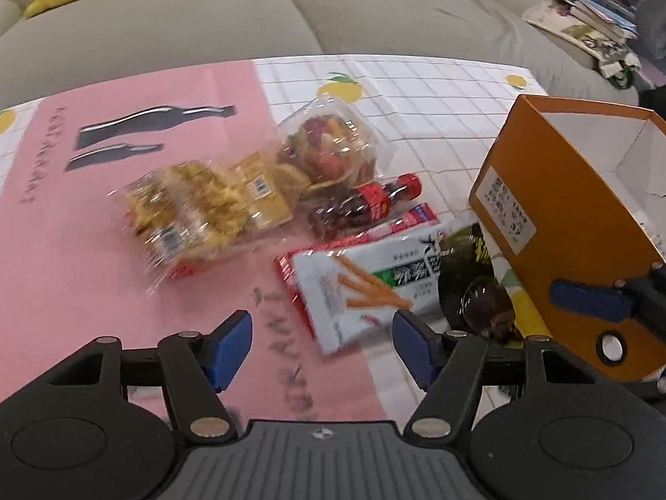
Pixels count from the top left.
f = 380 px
In the wrist camera's frame, what's the left/right, up/down and forward/back translation from the small cola-style bottle at (371, 202) to the orange-rimmed box at (585, 190)? Give it in centimetres. Positive means left and up and forward. Answer: (-13.5, 0.5, -7.5)
Is the small cola-style bottle too big across to fit between gripper fingers set to 7cm? Return a boolean. Answer: false
